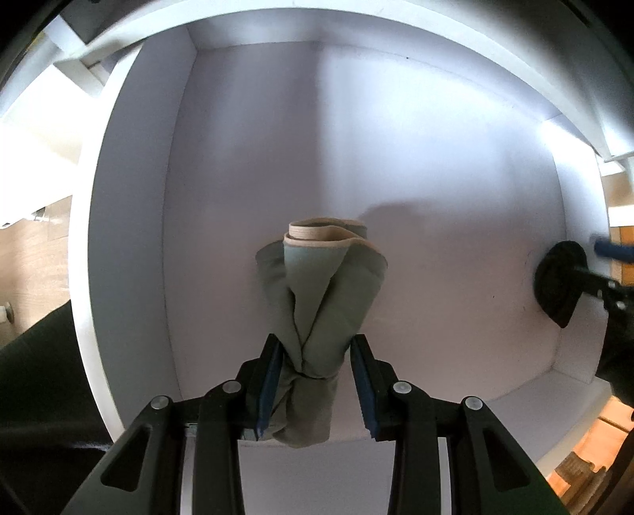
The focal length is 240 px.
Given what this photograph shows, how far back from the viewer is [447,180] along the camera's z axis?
163 mm

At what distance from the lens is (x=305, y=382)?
10.4 cm

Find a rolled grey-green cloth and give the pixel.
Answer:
(317, 301)

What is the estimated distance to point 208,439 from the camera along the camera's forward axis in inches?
1.99

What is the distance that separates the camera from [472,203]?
16.5cm

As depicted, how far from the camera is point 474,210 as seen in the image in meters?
0.166
